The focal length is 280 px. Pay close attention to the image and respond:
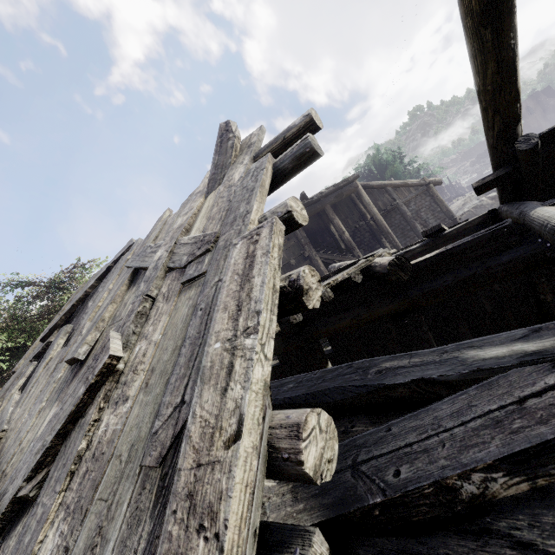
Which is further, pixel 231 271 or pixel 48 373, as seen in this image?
pixel 48 373

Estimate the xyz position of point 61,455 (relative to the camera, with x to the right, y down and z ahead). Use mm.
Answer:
(-1536, 1265, 1970)

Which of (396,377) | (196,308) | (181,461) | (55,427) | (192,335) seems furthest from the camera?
(55,427)

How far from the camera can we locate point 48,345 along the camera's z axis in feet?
17.1

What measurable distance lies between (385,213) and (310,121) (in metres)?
17.8

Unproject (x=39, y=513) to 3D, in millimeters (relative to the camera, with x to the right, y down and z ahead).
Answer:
(-1494, 1484, 1742)

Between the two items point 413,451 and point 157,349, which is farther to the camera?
point 157,349

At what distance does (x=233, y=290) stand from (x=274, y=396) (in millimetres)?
1184

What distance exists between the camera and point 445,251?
4.76 m

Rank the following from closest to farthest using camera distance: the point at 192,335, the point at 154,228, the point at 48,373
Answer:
the point at 192,335 < the point at 48,373 < the point at 154,228

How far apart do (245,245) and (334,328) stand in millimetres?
4840

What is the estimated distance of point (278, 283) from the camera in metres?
1.43

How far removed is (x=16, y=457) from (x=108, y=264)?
3.49 meters

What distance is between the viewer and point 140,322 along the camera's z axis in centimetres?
243

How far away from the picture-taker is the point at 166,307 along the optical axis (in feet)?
7.55

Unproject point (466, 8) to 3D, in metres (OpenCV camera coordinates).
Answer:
(2.02, -2.88, 2.97)

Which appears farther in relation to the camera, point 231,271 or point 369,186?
point 369,186

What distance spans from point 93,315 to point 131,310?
213cm

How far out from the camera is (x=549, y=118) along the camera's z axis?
68.8 metres

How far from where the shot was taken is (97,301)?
444 centimetres

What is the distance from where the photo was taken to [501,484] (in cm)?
82

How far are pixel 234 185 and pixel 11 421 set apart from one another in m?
4.29

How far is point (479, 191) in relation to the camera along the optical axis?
5262 millimetres
